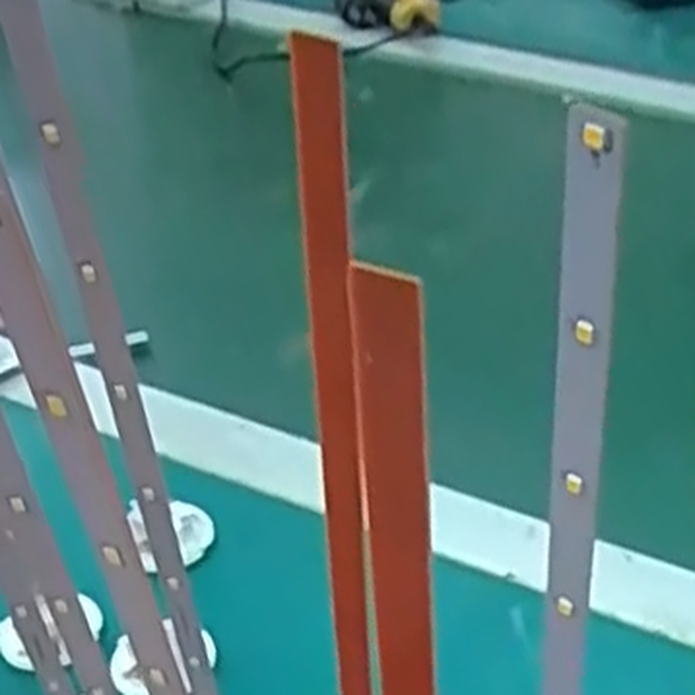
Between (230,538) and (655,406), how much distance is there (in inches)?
9.06

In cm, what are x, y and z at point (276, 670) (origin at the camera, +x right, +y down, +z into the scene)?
(-2.8, 12.5, 47.7)

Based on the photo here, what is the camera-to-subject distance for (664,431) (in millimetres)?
623

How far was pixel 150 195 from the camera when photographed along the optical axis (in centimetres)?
102.3

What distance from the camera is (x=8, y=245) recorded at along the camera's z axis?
0.182 meters

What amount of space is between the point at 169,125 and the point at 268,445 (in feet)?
1.537

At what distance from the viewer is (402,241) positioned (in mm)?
792

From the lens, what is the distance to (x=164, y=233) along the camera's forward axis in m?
1.036

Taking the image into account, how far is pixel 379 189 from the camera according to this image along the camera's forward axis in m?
0.796

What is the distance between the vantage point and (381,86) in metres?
0.879

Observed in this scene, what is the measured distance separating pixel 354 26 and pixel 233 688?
1.997 ft

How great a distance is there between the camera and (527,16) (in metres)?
1.048

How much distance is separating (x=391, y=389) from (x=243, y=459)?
0.462 m

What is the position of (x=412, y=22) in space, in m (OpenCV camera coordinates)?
(0.049, -0.230, 0.922)

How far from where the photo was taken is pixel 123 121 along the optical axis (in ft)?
3.280

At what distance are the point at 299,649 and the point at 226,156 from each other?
2.037ft

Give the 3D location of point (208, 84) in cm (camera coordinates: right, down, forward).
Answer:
(-10.4, -20.0, 100.6)

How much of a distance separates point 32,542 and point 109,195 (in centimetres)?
71.1
